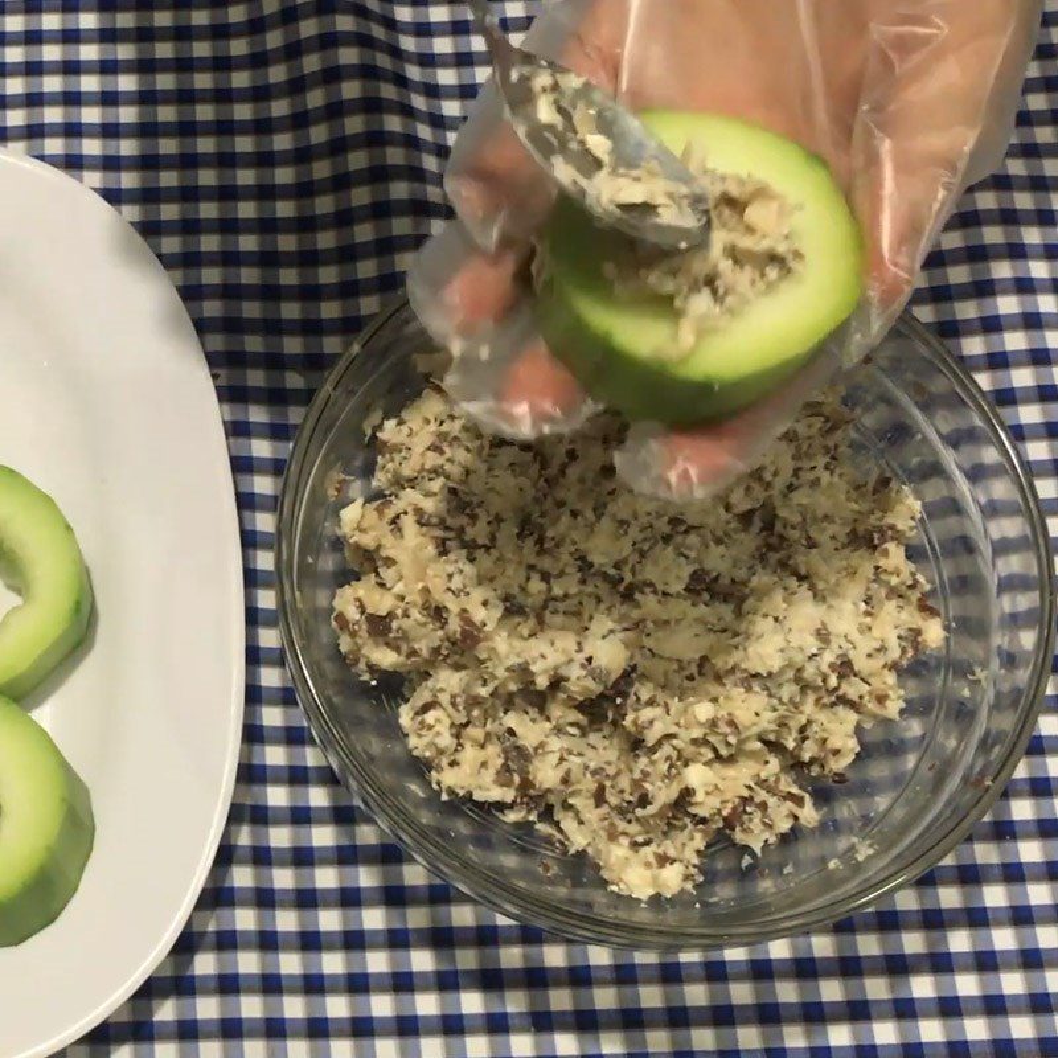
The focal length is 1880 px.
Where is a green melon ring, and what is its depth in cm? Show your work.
Location: (651, 320)
Opposite edges: (571, 370), (844, 201)
Apparent size = sqrt((844 - 571)**2 + (370 - 201)**2) = 321 px
Actual size ~ 6.9 cm
Distance = focal length * actual size / apparent size = 1880 * 6.9 / 321 = 40.4 cm
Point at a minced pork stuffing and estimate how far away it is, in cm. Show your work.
Location: (630, 632)
Opposite edges: (339, 590), (931, 648)
Apparent size = sqrt((931 - 339)**2 + (648 - 590)**2) = 595 px
Actual size ~ 14.9 cm
Distance = focal length * actual size / apparent size = 1880 * 14.9 / 595 = 47.1 cm
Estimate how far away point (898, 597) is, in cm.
48.5
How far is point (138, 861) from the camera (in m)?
0.488
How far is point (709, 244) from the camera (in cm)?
39.4
